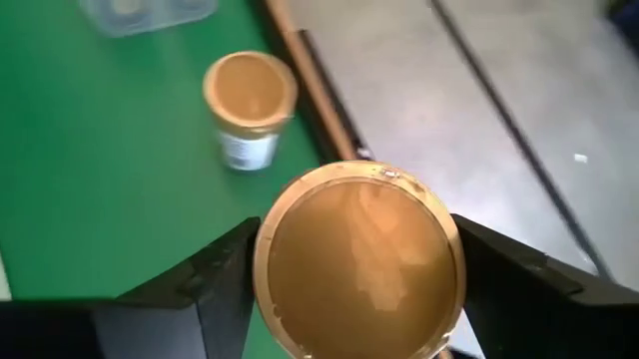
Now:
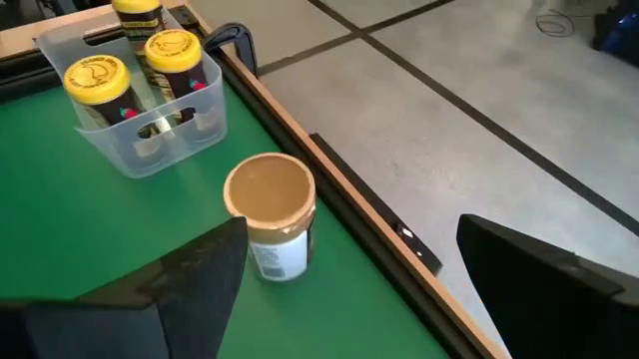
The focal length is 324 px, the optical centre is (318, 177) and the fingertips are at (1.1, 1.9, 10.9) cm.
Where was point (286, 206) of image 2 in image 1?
[261, 108]
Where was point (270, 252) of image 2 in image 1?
[237, 145]
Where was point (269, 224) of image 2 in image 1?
[242, 121]
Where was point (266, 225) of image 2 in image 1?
[239, 121]
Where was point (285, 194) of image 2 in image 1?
[262, 98]
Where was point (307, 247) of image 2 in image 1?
[271, 148]
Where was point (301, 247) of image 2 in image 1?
[265, 147]
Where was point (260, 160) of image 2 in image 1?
[245, 58]
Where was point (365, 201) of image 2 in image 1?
[333, 119]
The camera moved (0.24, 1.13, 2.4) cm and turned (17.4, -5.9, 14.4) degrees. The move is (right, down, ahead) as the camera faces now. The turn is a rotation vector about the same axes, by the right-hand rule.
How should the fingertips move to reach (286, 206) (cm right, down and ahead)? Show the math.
Same point in image 1: (261, 108)
Lens distortion: small
Without the rotation = (261, 108) rotated by (-17.4, 5.9, -14.4) degrees = (293, 219)
Shift in y = 219 − 206 = 13 px
Pixels from centre = 219 − 177 = 42 px
Depth = (focal length × move down − pixels from centre × move ahead) / shift = (324 × 1.13 − 42 × 2.4) / 13 = (366.12 − 100.8) / 13 = 265.32 / 13 = 20.4 cm
Right of the camera = (x − centre x) × depth / focal length = (286 − 318) × 20.4 / 324 = -2.0 cm
Down from the camera = (y − centre y) × depth / focal length = (206 − 177) × 20.4 / 324 = 1.8 cm
Offset = (right, down, depth) − fingertips = (-2.0, 1.8, 20.4) − (1.1, 1.9, 10.9) = (-3.1, -0.1, 9.5) cm
Between the fingers? no
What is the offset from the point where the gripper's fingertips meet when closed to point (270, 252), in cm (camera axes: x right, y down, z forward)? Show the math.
Same point in image 1: (237, 145)
Lens distortion: small
Without the rotation = (237, 145) rotated by (-17.4, 5.9, -14.4) degrees = (277, 260)
Shift in y = 260 − 252 = 8 px, too small to triangulate
Depth by eye ≈ 22.0 cm
Right of the camera = (x − centre x) × depth / focal length = (270 − 318) × 22.0 / 324 = -3.3 cm
Down from the camera = (y − centre y) × depth / focal length = (252 − 177) × 22.0 / 324 = 5.1 cm
Offset = (right, down, depth) − fingertips = (-3.3, 5.1, 22.0) − (1.1, 1.9, 10.9) = (-4.4, 3.2, 11.1) cm
Between the fingers? no
